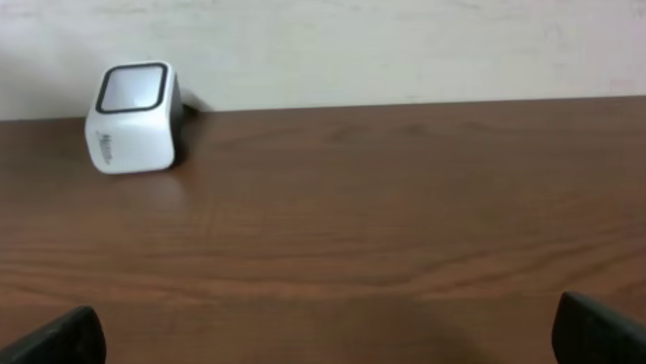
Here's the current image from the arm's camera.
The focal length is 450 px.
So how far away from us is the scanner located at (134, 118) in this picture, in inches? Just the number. 18.1
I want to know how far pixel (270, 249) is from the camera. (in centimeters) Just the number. 36.8
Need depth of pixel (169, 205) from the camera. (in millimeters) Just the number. 429
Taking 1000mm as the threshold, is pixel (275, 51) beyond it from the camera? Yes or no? No
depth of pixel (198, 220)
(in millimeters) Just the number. 407
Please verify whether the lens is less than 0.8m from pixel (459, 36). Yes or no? Yes
